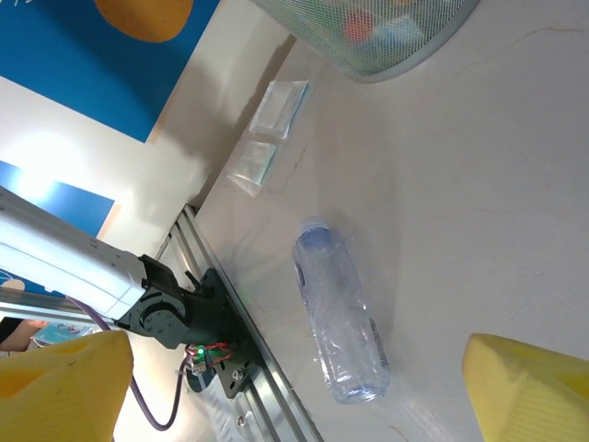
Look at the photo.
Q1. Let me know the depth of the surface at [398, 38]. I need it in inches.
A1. 14.8

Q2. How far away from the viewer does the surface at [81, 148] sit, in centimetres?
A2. 60.5

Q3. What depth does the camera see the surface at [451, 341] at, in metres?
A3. 0.279

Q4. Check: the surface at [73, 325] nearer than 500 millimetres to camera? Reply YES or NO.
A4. NO

